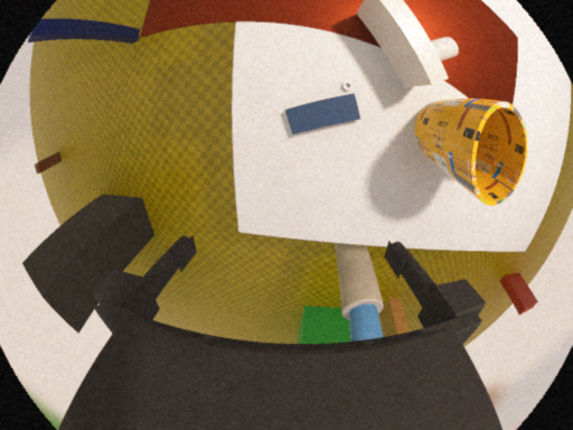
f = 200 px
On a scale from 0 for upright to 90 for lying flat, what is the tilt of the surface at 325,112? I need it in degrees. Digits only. 90
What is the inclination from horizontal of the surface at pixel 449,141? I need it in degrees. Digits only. 88
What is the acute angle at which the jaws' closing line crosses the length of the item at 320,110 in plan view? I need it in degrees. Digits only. 18
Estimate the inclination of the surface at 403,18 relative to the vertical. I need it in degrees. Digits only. 89
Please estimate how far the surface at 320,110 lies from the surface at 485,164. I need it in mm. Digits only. 207
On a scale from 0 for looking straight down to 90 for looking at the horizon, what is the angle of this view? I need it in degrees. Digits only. 32
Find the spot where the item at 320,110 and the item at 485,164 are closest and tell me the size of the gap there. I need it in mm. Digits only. 74
